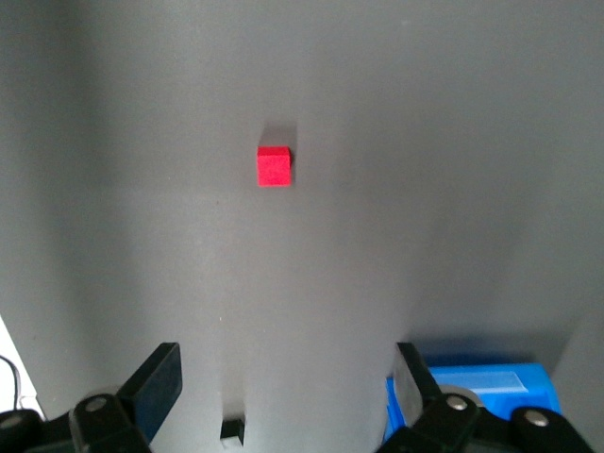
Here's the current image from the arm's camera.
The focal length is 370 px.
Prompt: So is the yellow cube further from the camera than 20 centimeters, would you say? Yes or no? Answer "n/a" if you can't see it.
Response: n/a

Prompt: Distance of the red cube from the lens? Answer "n/a" if you can't see it.
Response: Approximately 40.1 centimeters.

